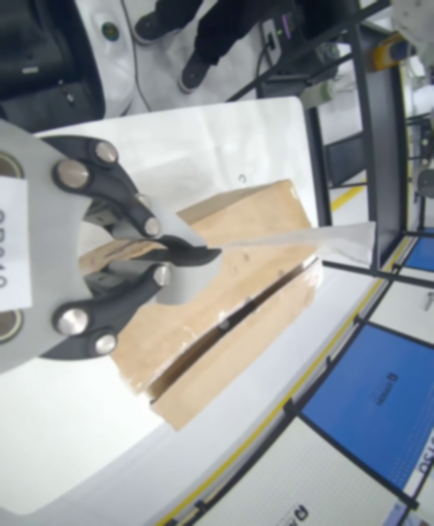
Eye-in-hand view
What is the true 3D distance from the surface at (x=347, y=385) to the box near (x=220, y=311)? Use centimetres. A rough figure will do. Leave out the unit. 274
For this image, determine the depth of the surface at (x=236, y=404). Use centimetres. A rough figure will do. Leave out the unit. 160
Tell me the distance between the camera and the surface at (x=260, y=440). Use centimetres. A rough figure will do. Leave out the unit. 185
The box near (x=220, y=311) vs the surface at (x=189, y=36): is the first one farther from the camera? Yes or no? no
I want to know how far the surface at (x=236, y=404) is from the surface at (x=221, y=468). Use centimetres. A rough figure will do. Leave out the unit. 66
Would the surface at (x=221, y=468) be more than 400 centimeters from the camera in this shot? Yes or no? no
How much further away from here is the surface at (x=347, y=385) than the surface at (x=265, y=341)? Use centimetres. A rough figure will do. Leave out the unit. 178
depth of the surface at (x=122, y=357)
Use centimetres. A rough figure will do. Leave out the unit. 18
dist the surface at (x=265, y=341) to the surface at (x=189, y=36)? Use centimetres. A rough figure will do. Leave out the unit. 137
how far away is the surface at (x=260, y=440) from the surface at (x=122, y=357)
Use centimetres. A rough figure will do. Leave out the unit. 246
